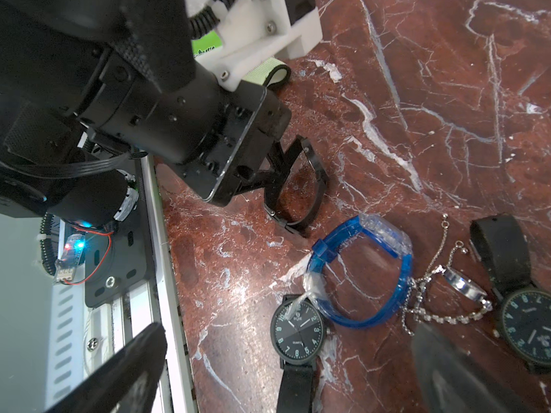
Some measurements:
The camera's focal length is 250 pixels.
Tell me whether the black watch at pixel [539, 327] sits left of the fingers. Reply YES or NO. -> NO
what's the forward distance to the black watch at pixel [539, 327] from the fingertips along the tool axis -> 39 mm
